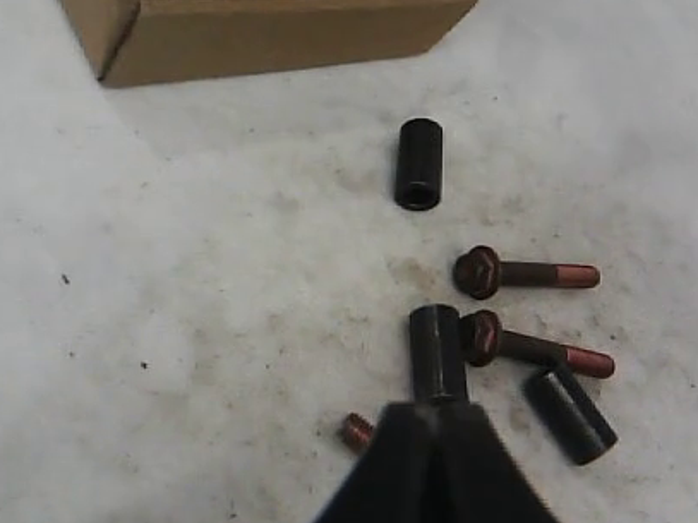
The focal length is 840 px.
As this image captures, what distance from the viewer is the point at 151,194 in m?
0.27

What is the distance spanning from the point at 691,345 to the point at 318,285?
182 millimetres

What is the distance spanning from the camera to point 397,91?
1.158 ft

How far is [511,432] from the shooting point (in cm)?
29.6

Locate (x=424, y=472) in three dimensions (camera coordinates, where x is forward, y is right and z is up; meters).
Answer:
(0.096, 0.009, -0.024)

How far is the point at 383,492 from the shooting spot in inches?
3.57

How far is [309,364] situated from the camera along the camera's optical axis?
0.889ft

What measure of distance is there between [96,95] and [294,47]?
7.3 cm

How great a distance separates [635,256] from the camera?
0.38 m

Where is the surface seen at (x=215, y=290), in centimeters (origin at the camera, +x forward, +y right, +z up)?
(26.8, -4.1, -0.9)

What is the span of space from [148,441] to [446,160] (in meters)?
0.17

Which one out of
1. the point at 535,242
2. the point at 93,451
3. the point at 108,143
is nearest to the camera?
the point at 93,451

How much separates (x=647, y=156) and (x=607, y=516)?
199 millimetres

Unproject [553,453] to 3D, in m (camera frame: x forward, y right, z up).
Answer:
(0.300, 0.073, -0.068)

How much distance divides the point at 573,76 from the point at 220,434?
0.27m

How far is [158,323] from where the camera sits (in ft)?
0.83

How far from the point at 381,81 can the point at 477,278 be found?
99 millimetres

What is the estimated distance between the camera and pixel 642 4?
49.8 cm

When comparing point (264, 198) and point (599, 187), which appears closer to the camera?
point (264, 198)

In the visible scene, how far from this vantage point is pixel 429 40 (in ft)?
1.18

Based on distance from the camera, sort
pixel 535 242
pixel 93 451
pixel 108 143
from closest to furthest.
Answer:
pixel 93 451 → pixel 108 143 → pixel 535 242

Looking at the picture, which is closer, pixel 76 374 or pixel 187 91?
pixel 76 374
